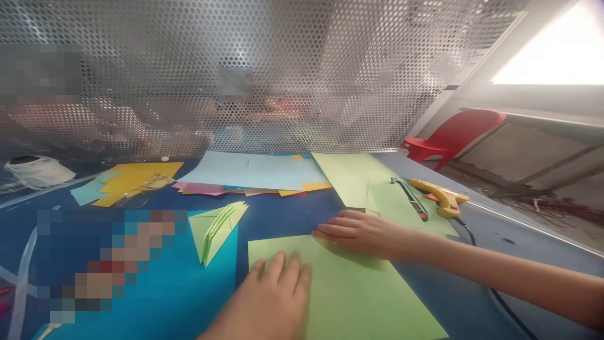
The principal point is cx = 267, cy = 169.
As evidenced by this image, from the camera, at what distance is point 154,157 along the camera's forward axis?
0.51 m

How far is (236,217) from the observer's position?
281mm

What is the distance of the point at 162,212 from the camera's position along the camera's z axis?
0.958 feet

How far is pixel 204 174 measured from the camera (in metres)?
0.42

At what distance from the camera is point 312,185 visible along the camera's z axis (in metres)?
0.36

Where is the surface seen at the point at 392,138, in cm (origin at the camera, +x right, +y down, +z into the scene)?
(46.1, -15.4, 54.9)

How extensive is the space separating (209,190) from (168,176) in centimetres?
15.2

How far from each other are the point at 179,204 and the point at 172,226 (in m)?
0.06

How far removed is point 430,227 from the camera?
270 mm

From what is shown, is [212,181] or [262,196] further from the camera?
[212,181]

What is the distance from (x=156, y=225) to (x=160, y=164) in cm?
28.4

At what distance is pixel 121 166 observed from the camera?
1.534ft

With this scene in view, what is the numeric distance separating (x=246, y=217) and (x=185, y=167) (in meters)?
0.30

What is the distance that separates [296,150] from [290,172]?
17.0 cm

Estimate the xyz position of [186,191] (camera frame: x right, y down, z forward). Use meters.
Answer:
(-0.199, 0.071, 0.363)

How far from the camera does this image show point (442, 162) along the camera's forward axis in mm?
1671

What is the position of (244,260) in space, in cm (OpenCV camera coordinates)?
(-3.6, 18.5, 22.9)

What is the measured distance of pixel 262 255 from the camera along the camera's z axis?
23.4 cm

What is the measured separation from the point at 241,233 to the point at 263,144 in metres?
0.42
